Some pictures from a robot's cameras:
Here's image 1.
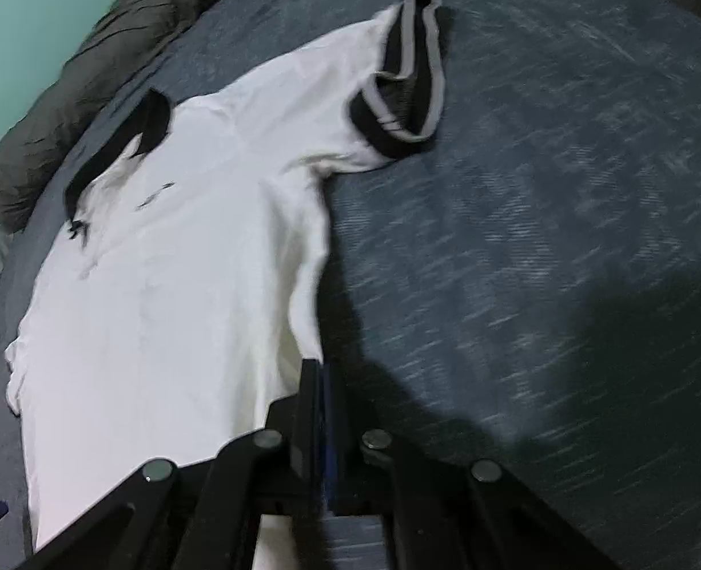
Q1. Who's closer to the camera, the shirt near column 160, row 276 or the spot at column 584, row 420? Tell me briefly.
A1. Should be the spot at column 584, row 420.

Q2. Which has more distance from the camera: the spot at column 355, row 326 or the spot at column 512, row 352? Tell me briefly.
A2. Looks like the spot at column 355, row 326.

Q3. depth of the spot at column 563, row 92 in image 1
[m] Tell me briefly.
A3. Estimated at 0.133 m.

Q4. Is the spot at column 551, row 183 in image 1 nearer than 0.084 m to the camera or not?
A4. no

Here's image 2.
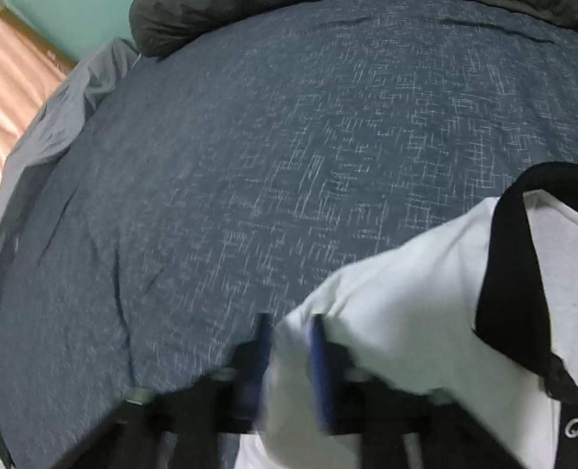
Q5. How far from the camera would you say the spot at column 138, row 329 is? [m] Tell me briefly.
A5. Maybe 0.194 m.

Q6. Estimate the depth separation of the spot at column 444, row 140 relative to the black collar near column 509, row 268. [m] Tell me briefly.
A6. Roughly 0.067 m farther from the camera.

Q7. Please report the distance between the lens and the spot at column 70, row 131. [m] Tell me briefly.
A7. Roughly 0.635 m.

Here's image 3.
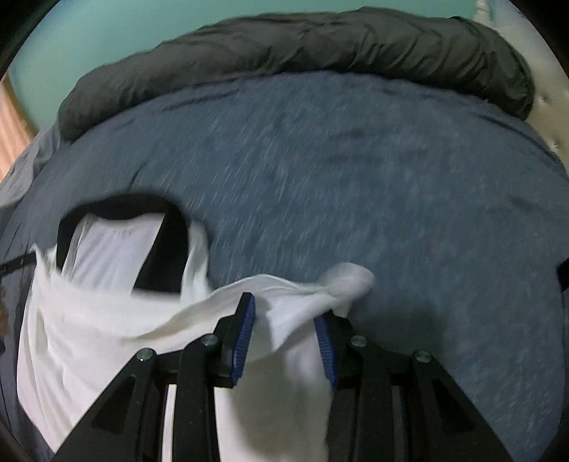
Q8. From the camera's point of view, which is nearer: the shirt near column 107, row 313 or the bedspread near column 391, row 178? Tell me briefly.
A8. Closer: the shirt

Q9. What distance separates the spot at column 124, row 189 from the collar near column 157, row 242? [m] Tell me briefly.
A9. Roughly 0.182 m.

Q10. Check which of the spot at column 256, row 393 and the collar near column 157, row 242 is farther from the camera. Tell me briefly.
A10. That would be the collar near column 157, row 242.

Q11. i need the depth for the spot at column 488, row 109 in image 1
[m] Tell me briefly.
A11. It's about 0.154 m away.

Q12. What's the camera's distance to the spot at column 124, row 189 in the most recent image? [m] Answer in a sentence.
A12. The camera is 0.254 m from the spot at column 124, row 189 in the most recent image.

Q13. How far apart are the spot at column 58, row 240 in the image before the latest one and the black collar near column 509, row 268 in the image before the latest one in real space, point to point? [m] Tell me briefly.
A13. Approximately 0.571 m.

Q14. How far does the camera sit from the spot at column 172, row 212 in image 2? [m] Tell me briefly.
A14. That's 0.240 m.

